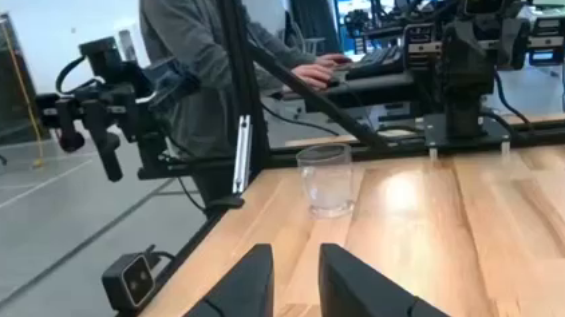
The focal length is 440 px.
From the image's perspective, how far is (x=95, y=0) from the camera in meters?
5.140

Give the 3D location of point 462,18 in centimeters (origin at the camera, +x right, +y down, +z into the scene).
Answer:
(22.0, -17.1, 55.4)

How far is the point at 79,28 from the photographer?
5.135 m

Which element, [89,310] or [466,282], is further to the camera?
[89,310]

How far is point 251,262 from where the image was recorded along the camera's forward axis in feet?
0.302

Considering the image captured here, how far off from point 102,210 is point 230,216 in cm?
314.3

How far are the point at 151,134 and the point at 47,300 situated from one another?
6.187 ft

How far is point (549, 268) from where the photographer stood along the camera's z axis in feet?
1.305

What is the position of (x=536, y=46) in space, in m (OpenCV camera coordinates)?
(0.304, -0.134, 0.545)

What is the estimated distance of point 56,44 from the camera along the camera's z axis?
508.8cm

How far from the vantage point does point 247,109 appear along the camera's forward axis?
0.799 metres

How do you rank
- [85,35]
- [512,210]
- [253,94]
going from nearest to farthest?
1. [512,210]
2. [253,94]
3. [85,35]

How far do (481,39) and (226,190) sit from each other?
20.15 inches

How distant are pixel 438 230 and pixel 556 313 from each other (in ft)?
0.542

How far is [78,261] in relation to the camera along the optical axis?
2.659 meters

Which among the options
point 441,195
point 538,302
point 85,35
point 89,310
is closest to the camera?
point 538,302

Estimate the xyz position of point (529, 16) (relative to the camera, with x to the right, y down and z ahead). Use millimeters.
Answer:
(293, -168, 540)

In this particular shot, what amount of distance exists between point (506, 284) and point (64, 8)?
18.870 ft

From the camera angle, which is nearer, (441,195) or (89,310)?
(441,195)

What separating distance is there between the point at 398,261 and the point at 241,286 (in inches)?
15.80

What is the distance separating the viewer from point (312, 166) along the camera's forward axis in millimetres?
576

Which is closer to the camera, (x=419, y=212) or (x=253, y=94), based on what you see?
(x=419, y=212)

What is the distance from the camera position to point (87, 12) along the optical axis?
16.842ft
